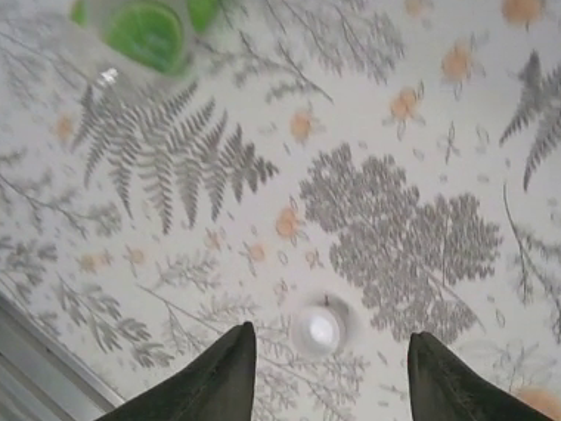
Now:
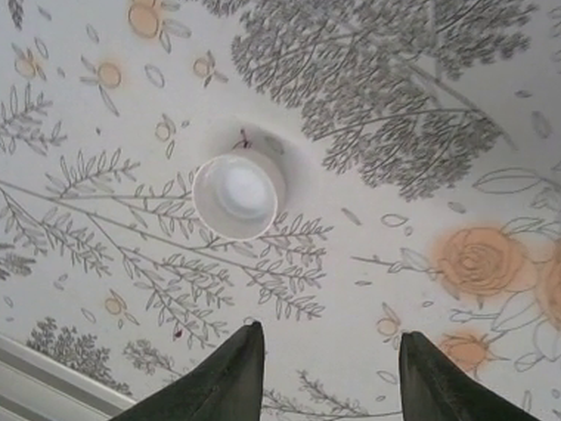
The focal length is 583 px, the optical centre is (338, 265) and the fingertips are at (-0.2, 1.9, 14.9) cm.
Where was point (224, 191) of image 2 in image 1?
[308, 330]
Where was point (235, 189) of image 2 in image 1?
[314, 330]
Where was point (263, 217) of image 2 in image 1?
[328, 350]
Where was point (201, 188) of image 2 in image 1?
[294, 325]
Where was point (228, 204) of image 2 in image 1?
[308, 338]
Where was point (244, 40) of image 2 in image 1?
[337, 246]
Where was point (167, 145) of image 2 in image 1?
[279, 297]
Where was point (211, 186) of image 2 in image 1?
[300, 326]
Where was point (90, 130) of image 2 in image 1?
[236, 282]
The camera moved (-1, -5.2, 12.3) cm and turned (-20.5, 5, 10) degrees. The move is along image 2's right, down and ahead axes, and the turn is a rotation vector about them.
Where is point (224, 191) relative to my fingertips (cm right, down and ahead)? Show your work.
In image 1: (308, 330)
Lens distortion: small
Without the rotation = (308, 330) rotated by (20.5, -5, -10) degrees = (248, 128)
Parallax in y = 128 - 191 = -63 px
Pixels from centre = 128 - 265 = -137 px
Depth = (focal length × move down - pixels from centre × move ahead) / parallax = (583 × (-5.2) - (-137) × 12.3) / (-63) = (-3031.6 - (-1685.1)) / (-63) = -1346.5 / (-63) = 21.4 cm
Right of the camera = (x - centre x) × depth / focal length = (224 - 338) × 21.4 / 583 = -4.2 cm
Down from the camera = (y - centre y) × depth / focal length = (191 - 265) × 21.4 / 583 = -2.7 cm
Offset = (right, down, depth) - fingertips = (-4.2, -2.7, 21.4) - (-0.2, 1.9, 14.9) = (-4.0, -4.6, 6.5) cm
Between the fingers? no
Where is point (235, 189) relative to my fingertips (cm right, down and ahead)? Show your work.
In image 1: (314, 330)
Lens distortion: small
Without the rotation = (314, 330) rotated by (20.5, -5, -10) degrees = (255, 127)
Parallax in y = 127 - 189 = -62 px
Pixels from centre = 127 - 265 = -138 px
Depth = (focal length × move down - pixels from centre × move ahead) / parallax = (583 × (-5.2) - (-138) × 12.3) / (-62) = (-3031.6 - (-1697.4)) / (-62) = -1334.2 / (-62) = 21.5 cm
Right of the camera = (x - centre x) × depth / focal length = (235 - 338) × 21.5 / 583 = -3.8 cm
Down from the camera = (y - centre y) × depth / focal length = (189 - 265) × 21.5 / 583 = -2.8 cm
Offset = (right, down, depth) - fingertips = (-3.8, -2.8, 21.5) - (-0.2, 1.9, 14.9) = (-3.6, -4.7, 6.6) cm
Between the fingers? no
